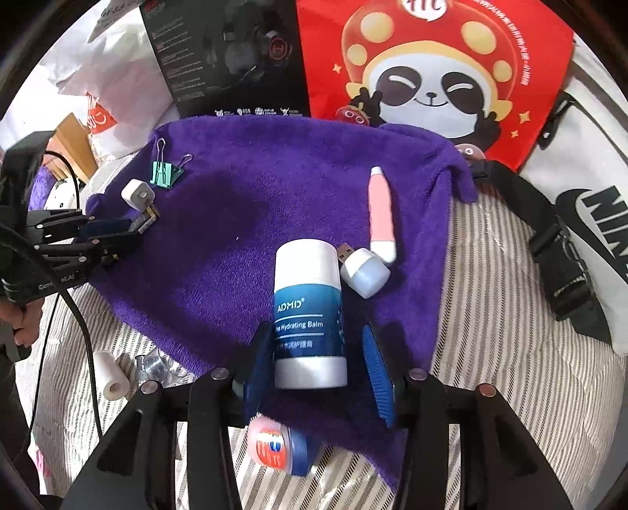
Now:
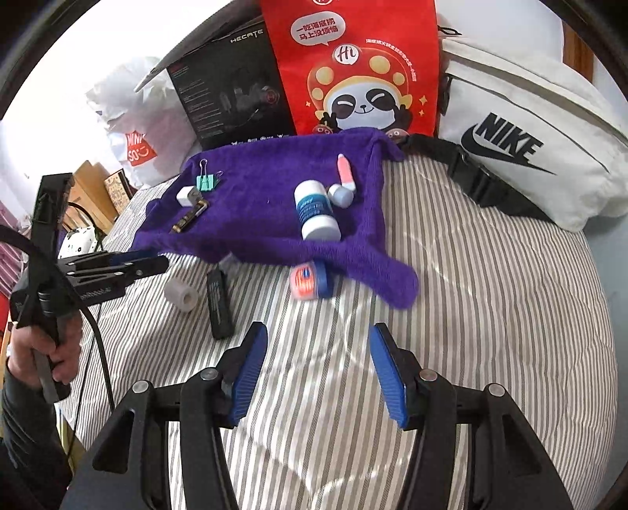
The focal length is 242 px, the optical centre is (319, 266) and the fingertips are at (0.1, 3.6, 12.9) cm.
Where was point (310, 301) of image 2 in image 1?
[277, 470]
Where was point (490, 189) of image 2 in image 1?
[576, 294]
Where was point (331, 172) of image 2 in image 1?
[356, 197]
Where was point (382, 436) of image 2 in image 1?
out of view
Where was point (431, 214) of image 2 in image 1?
[498, 325]
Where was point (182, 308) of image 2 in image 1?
[108, 397]
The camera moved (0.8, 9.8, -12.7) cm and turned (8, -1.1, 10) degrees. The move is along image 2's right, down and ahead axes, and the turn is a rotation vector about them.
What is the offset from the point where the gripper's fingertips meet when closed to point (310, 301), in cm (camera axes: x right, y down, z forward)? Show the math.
In image 1: (277, 470)
Lens distortion: too large to triangulate
Depth by eye ≈ 21.8 cm
Right of the camera = (x - centre x) * depth / focal length = (310 - 319) * 21.8 / 242 = -0.8 cm
Down from the camera = (y - centre y) * depth / focal length = (301 - 266) * 21.8 / 242 = 3.2 cm
From the fingertips = (right, down, depth) - fingertips = (-0.8, 3.2, 21.8) - (0.1, 3.6, 12.9) = (-0.9, -0.4, 8.9) cm
Between the fingers? no
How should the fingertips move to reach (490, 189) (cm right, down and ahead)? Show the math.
In image 1: (576, 294)
Lens distortion: too large to triangulate
Depth by eye ≈ 22.0 cm
Right of the camera ≈ 20.1 cm
Down from the camera ≈ -9.0 cm
From the fingertips = (right, down, depth) - fingertips = (20.1, -9.0, 22.0) - (0.1, 3.6, 12.9) = (20.0, -12.6, 9.1) cm
Between the fingers? no
